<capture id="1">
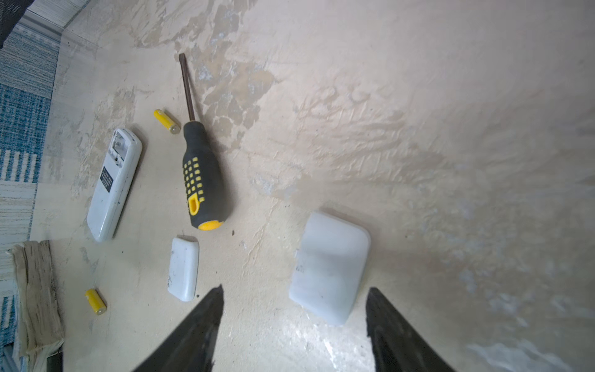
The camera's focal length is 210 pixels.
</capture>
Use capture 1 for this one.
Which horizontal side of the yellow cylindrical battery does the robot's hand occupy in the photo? right
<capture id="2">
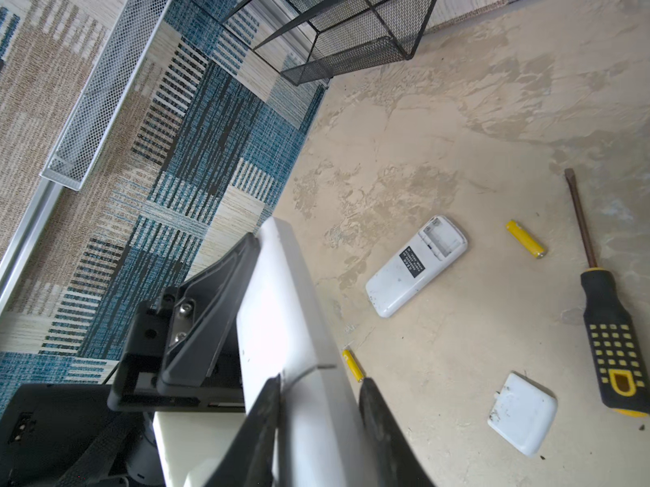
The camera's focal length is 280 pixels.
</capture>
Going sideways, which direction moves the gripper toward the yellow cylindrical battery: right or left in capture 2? right
